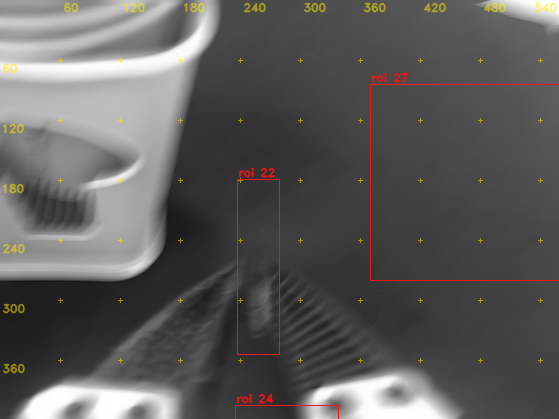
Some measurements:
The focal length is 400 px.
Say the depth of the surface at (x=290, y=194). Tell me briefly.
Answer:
Depth: 28 centimeters.
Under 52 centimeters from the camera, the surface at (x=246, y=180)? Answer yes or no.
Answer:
yes
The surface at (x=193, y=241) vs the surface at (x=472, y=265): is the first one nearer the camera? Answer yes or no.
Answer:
yes
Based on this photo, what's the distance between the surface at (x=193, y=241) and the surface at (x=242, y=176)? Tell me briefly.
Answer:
Approximately 6 centimeters.
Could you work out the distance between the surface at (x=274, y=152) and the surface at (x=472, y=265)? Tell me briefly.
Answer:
Approximately 18 centimeters.
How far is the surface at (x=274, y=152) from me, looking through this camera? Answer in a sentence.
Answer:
I'd estimate 29 centimeters.
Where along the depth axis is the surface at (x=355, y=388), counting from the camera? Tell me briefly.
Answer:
8 centimeters from the camera.
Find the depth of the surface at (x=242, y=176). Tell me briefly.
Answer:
Looks like 27 centimeters.
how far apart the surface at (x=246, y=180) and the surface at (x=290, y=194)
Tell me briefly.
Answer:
Close to 3 centimeters.
